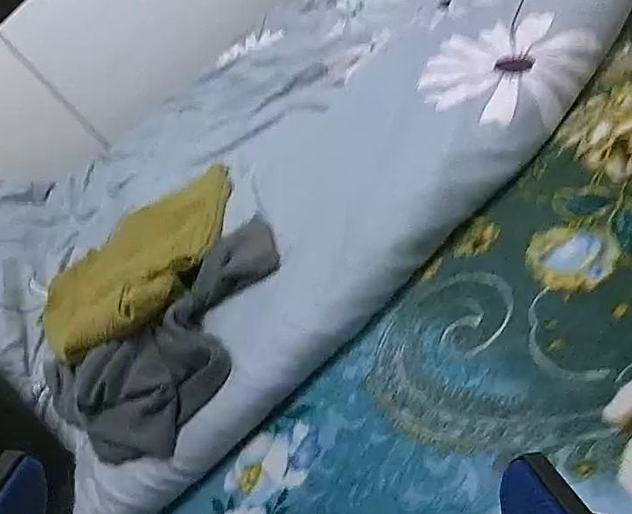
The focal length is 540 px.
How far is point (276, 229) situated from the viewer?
0.616m

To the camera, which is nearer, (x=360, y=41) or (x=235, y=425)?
(x=235, y=425)

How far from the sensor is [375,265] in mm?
488

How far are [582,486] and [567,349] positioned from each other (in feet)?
0.348

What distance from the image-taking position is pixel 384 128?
2.011 feet

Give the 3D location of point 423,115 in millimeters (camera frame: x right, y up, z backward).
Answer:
(118, 154, -572)

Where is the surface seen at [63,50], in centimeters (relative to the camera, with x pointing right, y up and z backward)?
(-77.0, 66.1, -147.3)

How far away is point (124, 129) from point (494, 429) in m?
1.590

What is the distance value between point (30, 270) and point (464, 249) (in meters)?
0.818

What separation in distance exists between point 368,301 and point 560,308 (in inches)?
6.78

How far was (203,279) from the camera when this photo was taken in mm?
593

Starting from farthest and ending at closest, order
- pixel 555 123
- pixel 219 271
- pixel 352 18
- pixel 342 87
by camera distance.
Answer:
pixel 352 18
pixel 342 87
pixel 219 271
pixel 555 123

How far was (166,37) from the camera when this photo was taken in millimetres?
1601

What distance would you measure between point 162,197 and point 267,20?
2.153 ft

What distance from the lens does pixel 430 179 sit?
1.660ft

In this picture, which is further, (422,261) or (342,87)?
(342,87)

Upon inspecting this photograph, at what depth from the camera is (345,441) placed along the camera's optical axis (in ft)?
1.386

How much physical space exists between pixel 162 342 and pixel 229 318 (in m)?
0.080

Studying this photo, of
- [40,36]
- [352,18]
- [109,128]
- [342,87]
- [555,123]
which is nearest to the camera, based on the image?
[555,123]

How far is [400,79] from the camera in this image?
2.138ft

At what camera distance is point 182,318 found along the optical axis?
546 millimetres

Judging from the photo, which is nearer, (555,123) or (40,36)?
(555,123)

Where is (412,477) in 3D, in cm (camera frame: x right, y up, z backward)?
(7.2, -15.7, -36.5)
